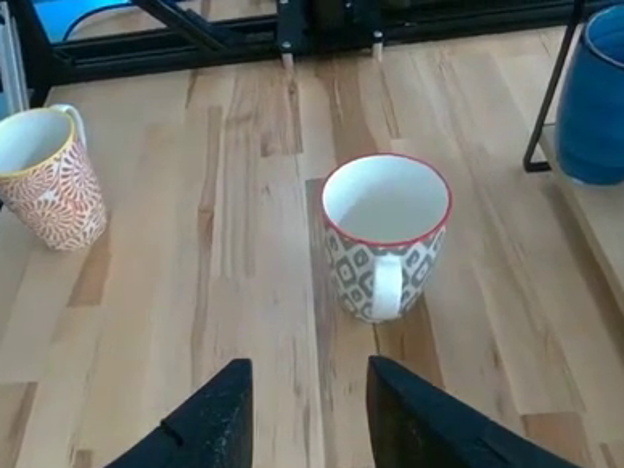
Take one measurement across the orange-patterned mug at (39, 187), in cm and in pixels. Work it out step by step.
Real size: about 11.9 cm
Edges: (21, 113), (55, 247)
Apparent size = sqrt((55 - 21)^2 + (247 - 113)^2) = 138 px
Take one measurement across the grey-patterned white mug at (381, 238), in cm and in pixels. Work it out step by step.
Real size: about 7.3 cm
Edges: (325, 238), (443, 238)
Apparent size = 443 - 325 = 118 px
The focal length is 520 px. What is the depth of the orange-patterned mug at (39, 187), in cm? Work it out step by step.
Depth = focal length * real size / apparent size = 520 * 11.9 / 138 = 44.8 cm
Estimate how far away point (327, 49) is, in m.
0.62
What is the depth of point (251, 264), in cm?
45.5
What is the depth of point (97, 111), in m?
0.62
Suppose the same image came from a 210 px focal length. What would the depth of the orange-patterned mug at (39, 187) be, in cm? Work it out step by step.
Depth = focal length * real size / apparent size = 210 * 11.9 / 138 = 18.1 cm
